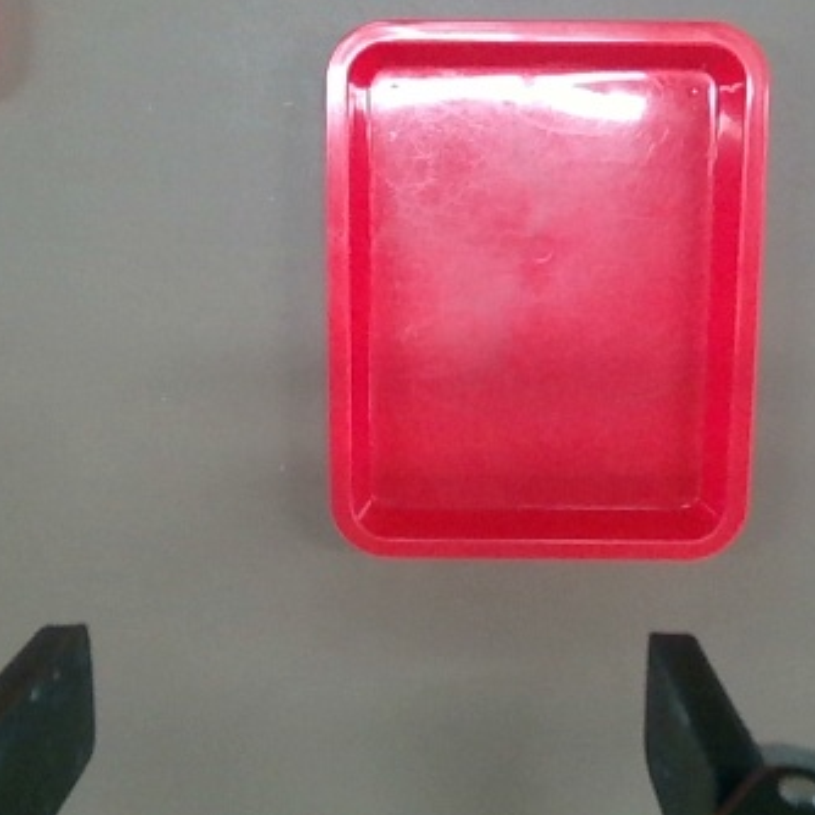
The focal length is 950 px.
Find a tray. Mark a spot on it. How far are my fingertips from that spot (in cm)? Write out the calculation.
Where the fingertips would meet: at (378, 652), depth: about 16.4 cm
Tray: at (545, 189), depth: about 59.9 cm
Ahead = object depth - fingertip depth = 59.9 - 16.4 = 43.5 cm
Right of the fingertips: about 7.7 cm
Down from the fingertips: about -13.5 cm
Distance = sqrt(ahead^2 + right^2 + down^2) = sqrt(43.5^2 + 7.7^2 + (-13.5)^2) = 46.2 cm
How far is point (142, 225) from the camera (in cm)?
60.7
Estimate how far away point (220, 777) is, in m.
0.66
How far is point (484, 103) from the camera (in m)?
0.59
